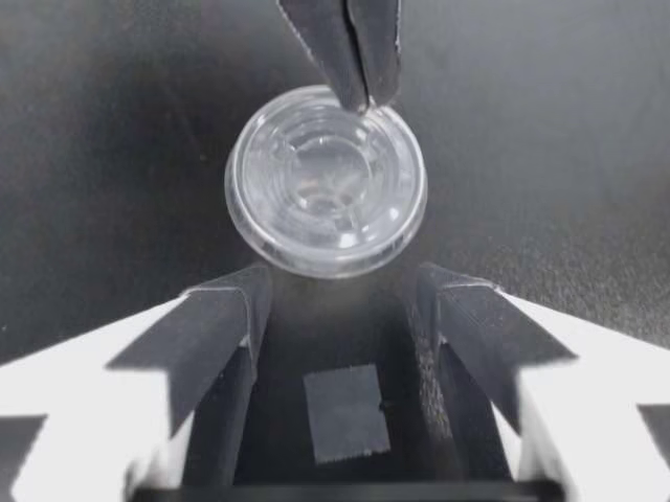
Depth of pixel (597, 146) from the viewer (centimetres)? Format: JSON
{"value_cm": 19.7}
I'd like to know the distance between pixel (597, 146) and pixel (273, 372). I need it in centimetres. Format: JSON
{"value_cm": 11.4}
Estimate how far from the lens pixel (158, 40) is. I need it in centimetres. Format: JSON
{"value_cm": 19.3}
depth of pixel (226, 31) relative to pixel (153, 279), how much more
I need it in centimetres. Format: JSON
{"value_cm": 2.7}
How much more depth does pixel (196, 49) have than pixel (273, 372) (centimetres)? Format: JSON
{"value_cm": 2.8}
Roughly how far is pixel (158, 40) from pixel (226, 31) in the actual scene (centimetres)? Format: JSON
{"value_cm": 2.0}
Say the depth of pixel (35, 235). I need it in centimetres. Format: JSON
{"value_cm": 17.0}
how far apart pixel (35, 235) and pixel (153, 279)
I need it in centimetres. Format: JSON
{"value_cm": 3.2}
